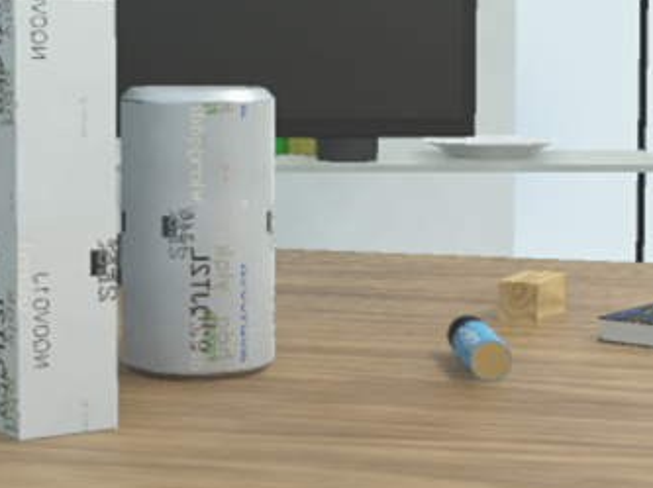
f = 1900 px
Checking the block located at x=530, y=296 against the can located at x=197, y=232, the farther from the camera turns out to be the block.
In this image, the depth of the battery located at x=479, y=349 is roughly 80.0 cm.
Given pixel x=87, y=75 and pixel x=130, y=249, the farther one from the lens is pixel x=130, y=249.
Comparing pixel x=216, y=249 and pixel x=336, y=149, the more distant object is pixel x=336, y=149.
Of pixel x=289, y=42 and pixel x=214, y=377, the shallower in depth is pixel x=214, y=377.
The z-distance from the camera to pixel x=151, y=308 is 80.1 cm.
Measured in 3D, the distance from the block located at x=530, y=296 to pixel x=87, y=75 is 33.0 cm.
